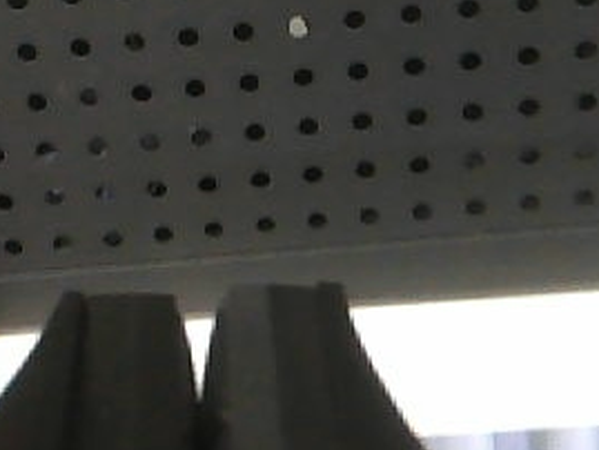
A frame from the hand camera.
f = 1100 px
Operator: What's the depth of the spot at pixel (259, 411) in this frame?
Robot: 9.1 centimetres
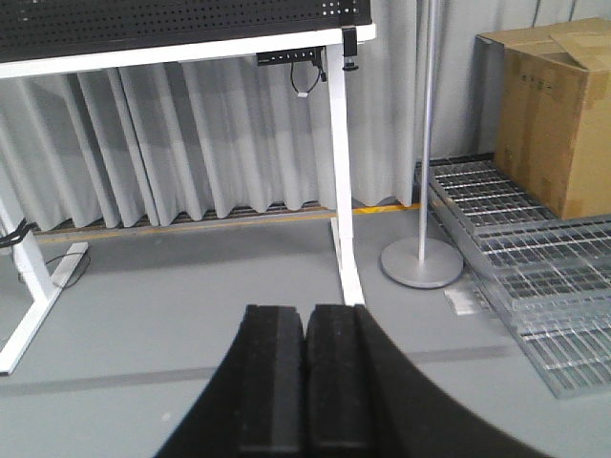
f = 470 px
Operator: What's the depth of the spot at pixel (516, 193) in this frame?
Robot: 164.3 centimetres
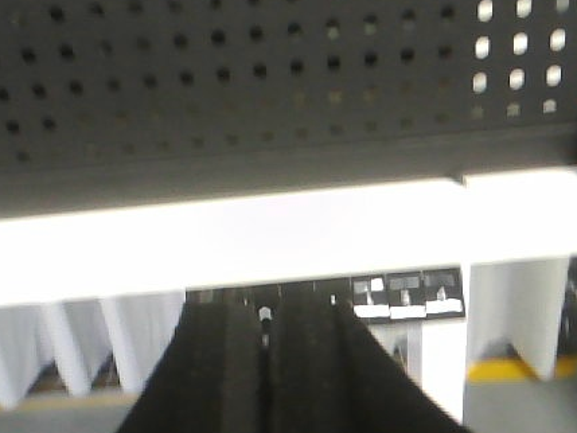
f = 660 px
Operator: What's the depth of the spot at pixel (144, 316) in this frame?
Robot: 128.5 centimetres
